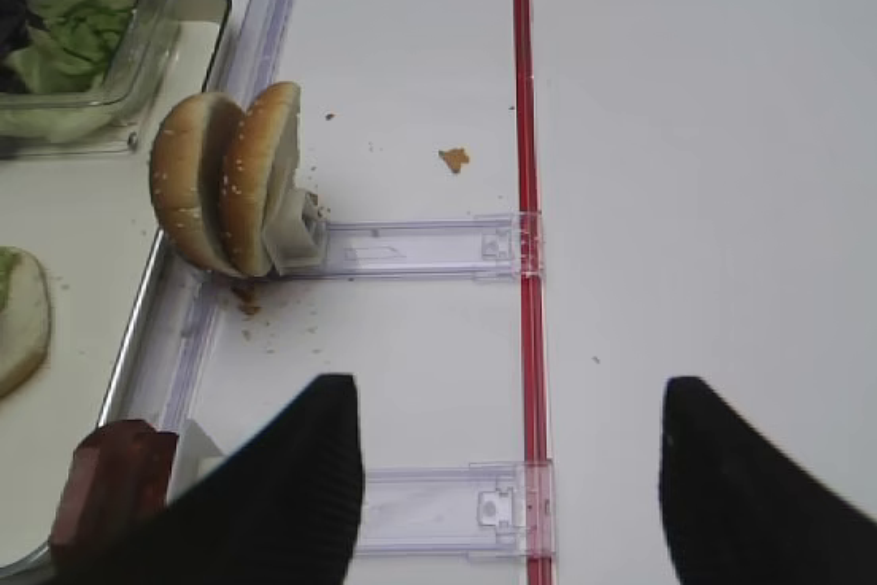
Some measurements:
lateral gap from the fingertips to the red strip (centimeters; positive means right): 1.2
lateral gap from the fingertips to the crumb at 456,158 (centimeters; count right as positive): -3.0
lateral gap from the fingertips to the tray at 83,216 (centimeters; positive means right): -23.1
lateral gap from the fingertips to the pale bottom bun at 26,312 (centimeters; count right as positive): -23.2
the crumb at 456,158 offset from fingertips along pointing direction (centimeters): 33.1
the pale bottom bun at 26,312 forward offset from the jaw tips along the gripper's axis (centimeters): 23.5
end effector to the tray at 83,216 axial (centimeters): 29.8
